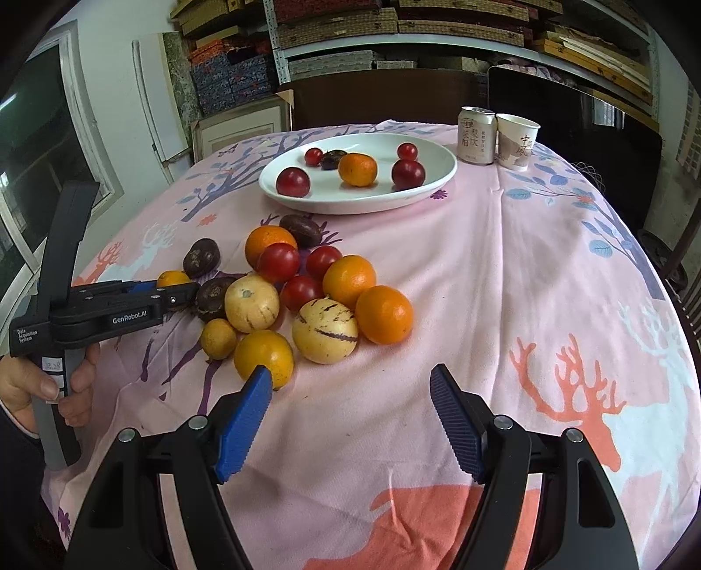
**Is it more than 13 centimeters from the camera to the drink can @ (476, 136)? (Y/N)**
Y.

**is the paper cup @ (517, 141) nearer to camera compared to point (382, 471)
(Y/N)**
N.

